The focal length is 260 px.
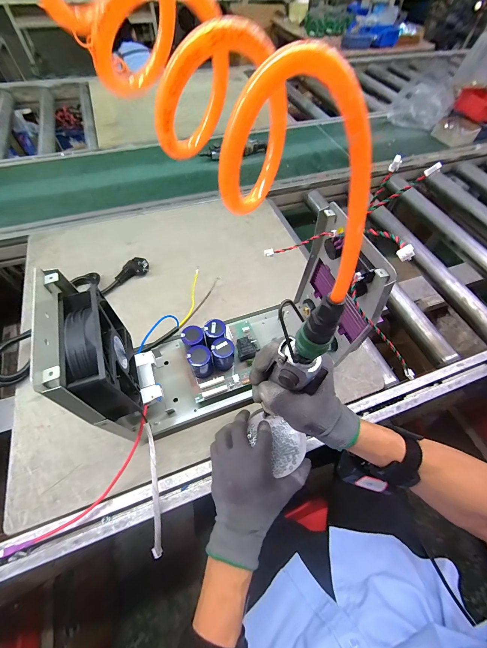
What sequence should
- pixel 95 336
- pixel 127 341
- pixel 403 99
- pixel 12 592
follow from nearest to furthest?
pixel 95 336 < pixel 127 341 < pixel 12 592 < pixel 403 99

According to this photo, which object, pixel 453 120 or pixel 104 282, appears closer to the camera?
pixel 104 282

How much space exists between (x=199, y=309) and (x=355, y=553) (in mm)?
505

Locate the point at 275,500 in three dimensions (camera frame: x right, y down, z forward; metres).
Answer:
(0.041, 0.231, 0.340)

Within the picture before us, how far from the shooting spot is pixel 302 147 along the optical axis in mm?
883

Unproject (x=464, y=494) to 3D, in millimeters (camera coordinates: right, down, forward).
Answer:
(241, 186, 284)

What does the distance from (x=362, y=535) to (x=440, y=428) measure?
2.394 ft

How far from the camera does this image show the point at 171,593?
2.844ft

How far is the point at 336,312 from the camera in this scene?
16.7cm

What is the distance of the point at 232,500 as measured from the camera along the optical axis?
0.334 meters

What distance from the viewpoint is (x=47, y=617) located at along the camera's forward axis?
568 mm

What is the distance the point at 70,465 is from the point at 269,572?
37.6cm

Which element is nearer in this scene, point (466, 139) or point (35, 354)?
point (35, 354)

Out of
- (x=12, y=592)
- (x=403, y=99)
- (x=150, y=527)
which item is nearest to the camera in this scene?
(x=12, y=592)

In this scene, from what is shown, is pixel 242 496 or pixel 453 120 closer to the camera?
pixel 242 496

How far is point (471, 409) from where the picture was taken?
846 millimetres

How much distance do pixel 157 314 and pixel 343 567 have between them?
1.783 ft

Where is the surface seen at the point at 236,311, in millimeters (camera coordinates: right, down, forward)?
(-13, -26, 532)

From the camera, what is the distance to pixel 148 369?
38.3 centimetres

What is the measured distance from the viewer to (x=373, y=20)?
161.9 centimetres

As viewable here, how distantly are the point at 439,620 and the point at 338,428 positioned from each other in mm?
343

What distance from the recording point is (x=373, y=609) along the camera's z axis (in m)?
0.361

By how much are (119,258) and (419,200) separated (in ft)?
2.856
